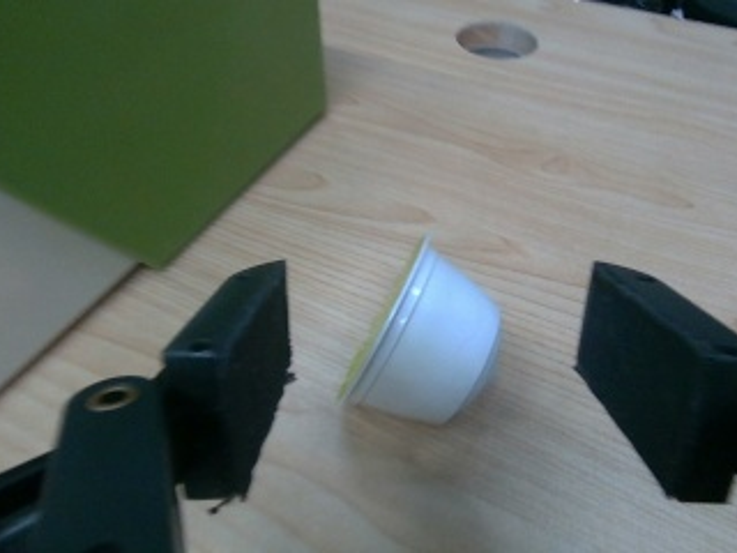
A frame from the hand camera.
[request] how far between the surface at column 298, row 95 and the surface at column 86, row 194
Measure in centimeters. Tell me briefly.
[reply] Around 10.8 cm.
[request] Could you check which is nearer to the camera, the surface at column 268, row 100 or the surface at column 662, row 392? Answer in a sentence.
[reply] The surface at column 662, row 392 is closest.
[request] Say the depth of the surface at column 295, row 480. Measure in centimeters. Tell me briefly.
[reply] Looks like 13.9 cm.
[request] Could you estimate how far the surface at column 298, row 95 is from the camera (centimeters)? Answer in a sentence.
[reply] The camera is 22.5 cm from the surface at column 298, row 95.
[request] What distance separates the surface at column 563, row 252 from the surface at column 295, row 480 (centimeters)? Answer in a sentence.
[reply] The distance is about 12.7 cm.
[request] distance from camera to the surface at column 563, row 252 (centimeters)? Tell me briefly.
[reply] Roughly 19.1 cm.
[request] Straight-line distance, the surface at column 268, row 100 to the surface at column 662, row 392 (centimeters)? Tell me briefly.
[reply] approx 18.2 cm
